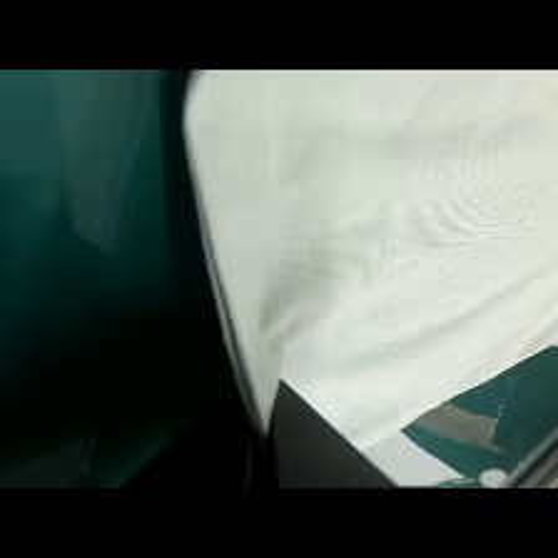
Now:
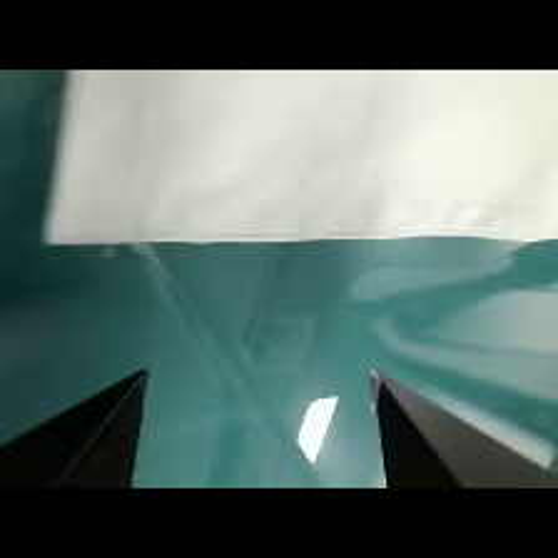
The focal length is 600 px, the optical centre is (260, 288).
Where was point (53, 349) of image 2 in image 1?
out of view
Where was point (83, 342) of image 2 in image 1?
out of view
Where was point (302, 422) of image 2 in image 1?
out of view
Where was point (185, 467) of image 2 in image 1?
out of view
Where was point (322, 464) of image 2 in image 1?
out of view
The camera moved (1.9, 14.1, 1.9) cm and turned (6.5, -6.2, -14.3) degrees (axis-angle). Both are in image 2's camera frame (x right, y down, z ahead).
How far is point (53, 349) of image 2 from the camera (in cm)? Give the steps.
Match in image 1: out of view, so can't triangulate
Estimated depth: about 19.9 cm
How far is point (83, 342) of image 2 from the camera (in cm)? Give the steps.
Match in image 1: out of view, so can't triangulate
Estimated depth: about 20.2 cm
